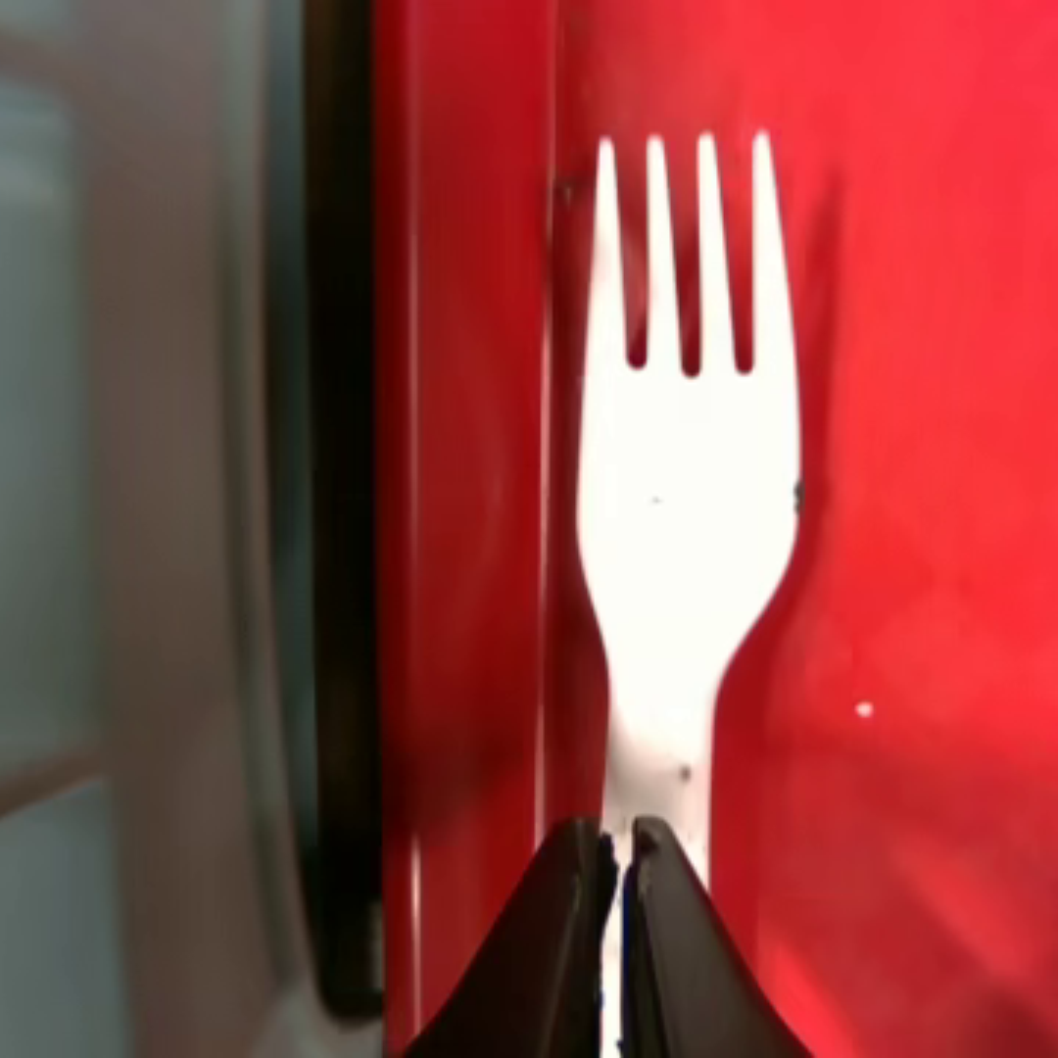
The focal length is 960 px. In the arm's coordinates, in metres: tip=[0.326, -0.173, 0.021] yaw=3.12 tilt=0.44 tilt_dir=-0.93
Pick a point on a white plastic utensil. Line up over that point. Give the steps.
White plastic utensil: pixel (692, 436)
Spot straight below the gripper: (642, 816)
Offset right in the image: about 0.004 m
Offset up in the image: about 0.043 m
Image right, in the arm's axes = (cos(yaw), sin(yaw)) = (cos(3.12), sin(3.12)) = (-1.000, 0.022)
Image up, in the arm's axes = (-sin(yaw), cos(yaw)) = (-0.022, -1.000)
Move = offset right * image right + offset up * image up = 0.004 * (-1.000, 0.022) + 0.043 * (-0.022, -1.000) = (-0.005, -0.043) m
Goal = tip + move = (0.326, -0.173) + (-0.005, -0.043) = (0.321, -0.216) m
Length of the move = sqrt((-0.005)^2 + (-0.043)^2) = 0.043 m
Already lined up (within 0.02 m)? 0.043 >= 0.02, so no
